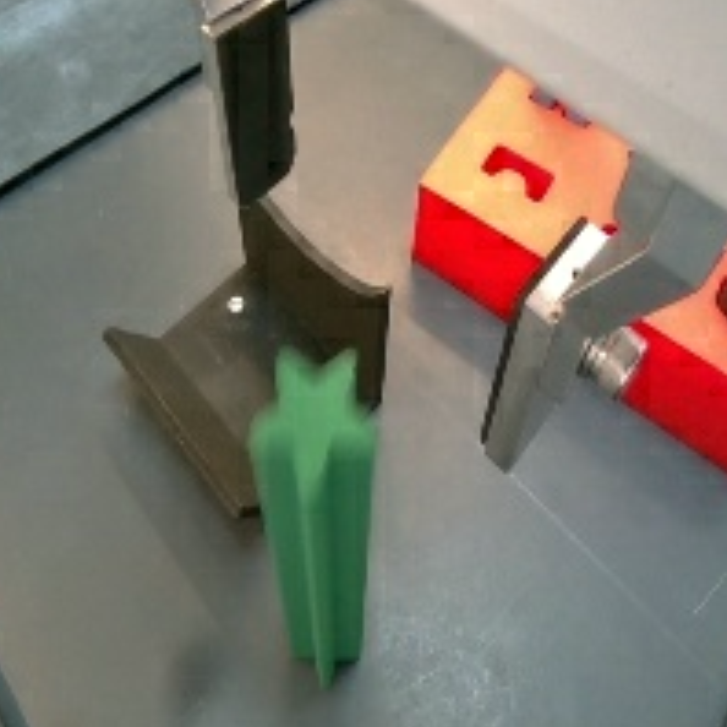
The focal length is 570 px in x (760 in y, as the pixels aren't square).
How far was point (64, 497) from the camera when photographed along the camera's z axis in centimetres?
30.9

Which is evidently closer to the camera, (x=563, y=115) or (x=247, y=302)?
(x=247, y=302)

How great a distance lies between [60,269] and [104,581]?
0.181 metres

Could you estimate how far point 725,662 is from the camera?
0.925 feet

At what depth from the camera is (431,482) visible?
0.322m

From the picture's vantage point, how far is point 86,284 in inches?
14.97

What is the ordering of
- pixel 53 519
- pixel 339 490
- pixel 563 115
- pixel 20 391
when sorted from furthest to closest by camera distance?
1. pixel 563 115
2. pixel 20 391
3. pixel 53 519
4. pixel 339 490

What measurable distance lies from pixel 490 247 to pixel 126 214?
257mm

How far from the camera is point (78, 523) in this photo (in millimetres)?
302

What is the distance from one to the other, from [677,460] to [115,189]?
1.322 ft

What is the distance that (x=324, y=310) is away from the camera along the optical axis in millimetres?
332

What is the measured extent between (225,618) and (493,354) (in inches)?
7.89

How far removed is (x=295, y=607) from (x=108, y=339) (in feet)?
0.538

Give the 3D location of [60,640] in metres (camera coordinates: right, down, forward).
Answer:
(-0.150, 0.103, 0.273)

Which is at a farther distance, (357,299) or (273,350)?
(273,350)

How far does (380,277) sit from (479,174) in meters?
0.081

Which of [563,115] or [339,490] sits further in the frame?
[563,115]

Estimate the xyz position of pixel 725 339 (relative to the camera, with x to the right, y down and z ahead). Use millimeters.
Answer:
(195, -9, 313)

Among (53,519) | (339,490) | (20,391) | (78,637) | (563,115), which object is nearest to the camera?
(339,490)

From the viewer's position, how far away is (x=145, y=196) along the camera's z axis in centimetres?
42.2

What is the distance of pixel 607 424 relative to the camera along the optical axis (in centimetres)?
34.4

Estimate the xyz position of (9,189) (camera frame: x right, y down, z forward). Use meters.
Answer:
(-0.264, -0.098, 0.420)

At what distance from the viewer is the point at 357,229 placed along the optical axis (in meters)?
0.413
